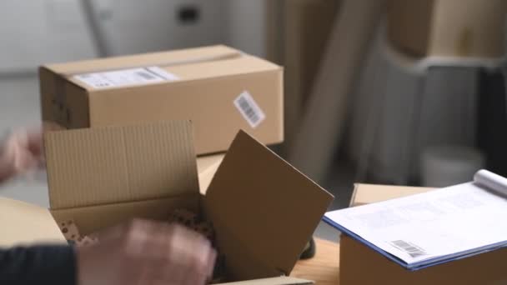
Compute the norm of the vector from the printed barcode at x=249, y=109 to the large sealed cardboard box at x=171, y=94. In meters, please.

about 0.129 meters

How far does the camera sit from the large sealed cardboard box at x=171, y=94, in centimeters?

about 174.2 centimeters

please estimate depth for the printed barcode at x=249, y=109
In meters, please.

about 1.796 meters

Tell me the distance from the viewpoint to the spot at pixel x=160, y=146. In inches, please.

about 62.6 inches

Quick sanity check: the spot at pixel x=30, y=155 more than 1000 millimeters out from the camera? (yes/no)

yes

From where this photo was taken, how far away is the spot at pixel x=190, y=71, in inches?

about 70.6 inches

